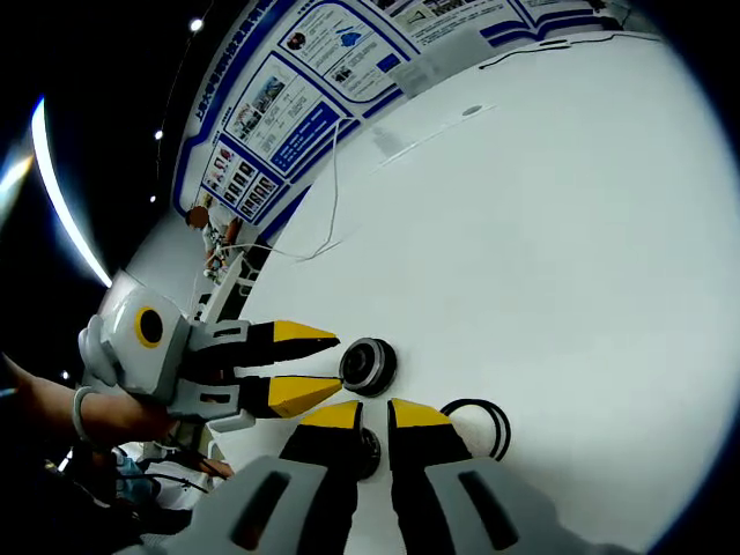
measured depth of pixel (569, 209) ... 13 centimetres
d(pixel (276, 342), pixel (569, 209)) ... 23 centimetres
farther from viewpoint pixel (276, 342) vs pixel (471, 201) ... pixel (471, 201)
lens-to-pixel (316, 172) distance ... 243 centimetres
